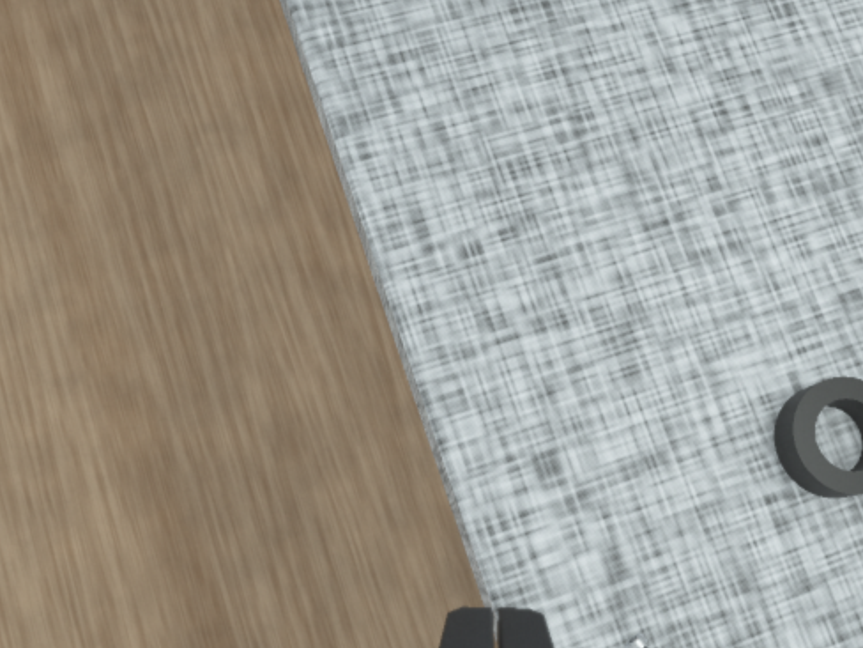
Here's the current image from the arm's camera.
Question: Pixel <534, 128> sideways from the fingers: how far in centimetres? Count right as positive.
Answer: 2.7

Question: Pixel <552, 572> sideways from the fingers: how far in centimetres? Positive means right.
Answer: 3.3

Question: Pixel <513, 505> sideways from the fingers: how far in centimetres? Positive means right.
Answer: 1.7

